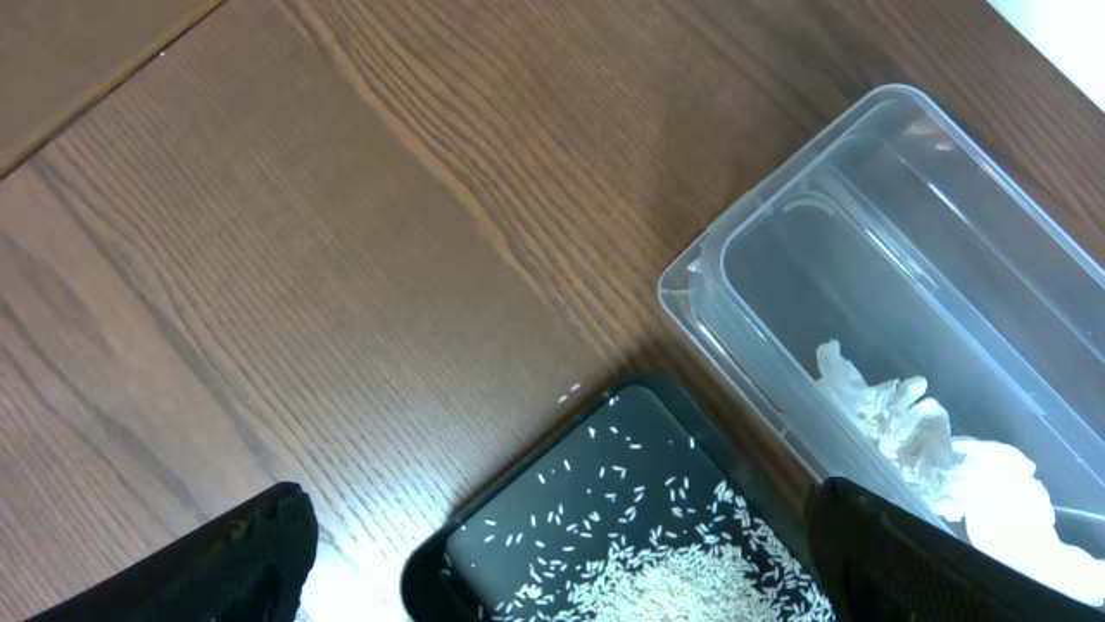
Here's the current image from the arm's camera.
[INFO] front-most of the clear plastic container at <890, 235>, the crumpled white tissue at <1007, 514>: the crumpled white tissue
